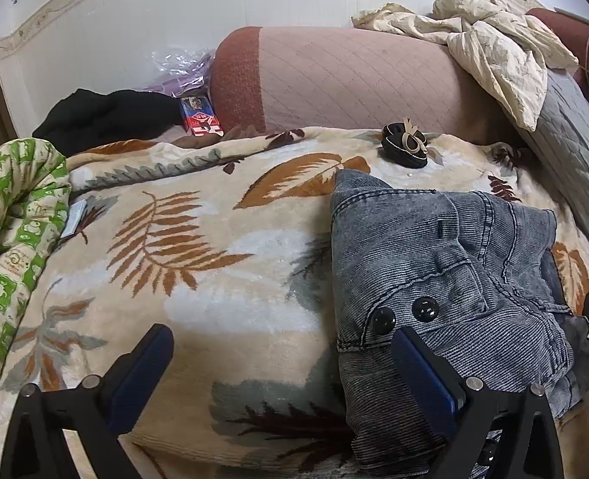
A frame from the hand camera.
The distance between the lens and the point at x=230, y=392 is 6 in.
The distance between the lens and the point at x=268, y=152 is 14 in.
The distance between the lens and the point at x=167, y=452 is 4 in.
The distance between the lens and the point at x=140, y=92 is 14 in.
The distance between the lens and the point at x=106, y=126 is 14 in.
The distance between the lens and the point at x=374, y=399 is 4 in.
